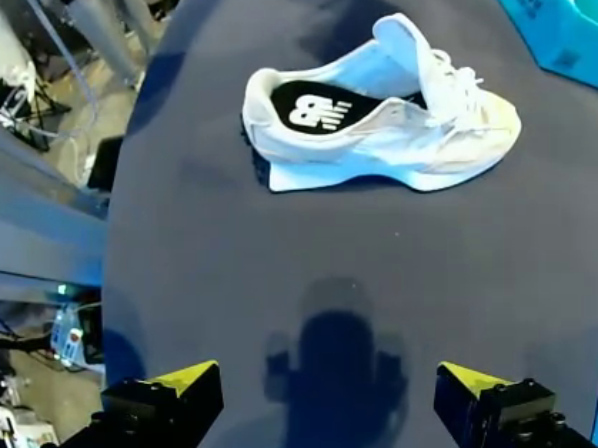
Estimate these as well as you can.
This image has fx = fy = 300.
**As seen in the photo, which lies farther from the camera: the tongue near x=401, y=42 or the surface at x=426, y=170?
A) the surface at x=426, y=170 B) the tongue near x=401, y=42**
A

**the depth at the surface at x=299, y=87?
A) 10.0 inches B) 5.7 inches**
A

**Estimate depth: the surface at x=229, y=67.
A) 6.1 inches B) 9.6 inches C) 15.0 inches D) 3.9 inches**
C

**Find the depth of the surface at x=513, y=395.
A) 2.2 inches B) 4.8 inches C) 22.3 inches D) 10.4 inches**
A

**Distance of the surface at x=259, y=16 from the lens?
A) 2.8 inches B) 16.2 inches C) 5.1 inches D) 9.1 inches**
B

